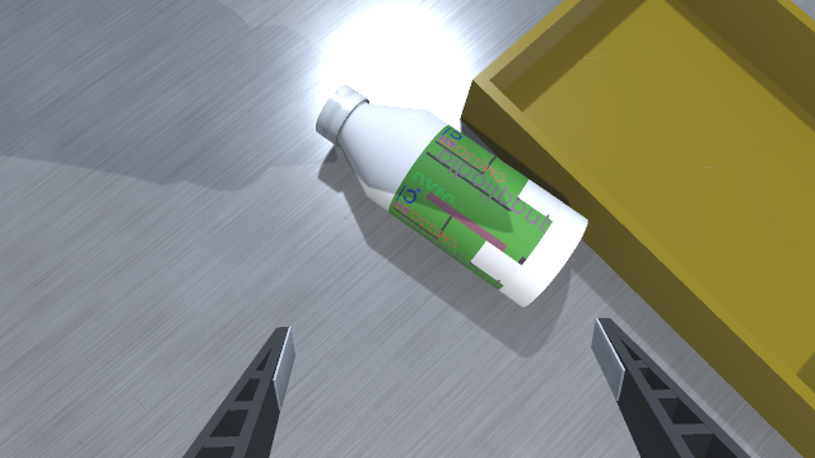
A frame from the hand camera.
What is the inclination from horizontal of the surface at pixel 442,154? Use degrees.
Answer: 8
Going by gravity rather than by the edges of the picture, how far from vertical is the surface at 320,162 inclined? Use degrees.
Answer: 90
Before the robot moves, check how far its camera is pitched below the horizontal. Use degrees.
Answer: 77
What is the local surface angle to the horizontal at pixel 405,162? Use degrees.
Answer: 20
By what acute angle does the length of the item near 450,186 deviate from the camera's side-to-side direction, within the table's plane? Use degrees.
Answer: 36
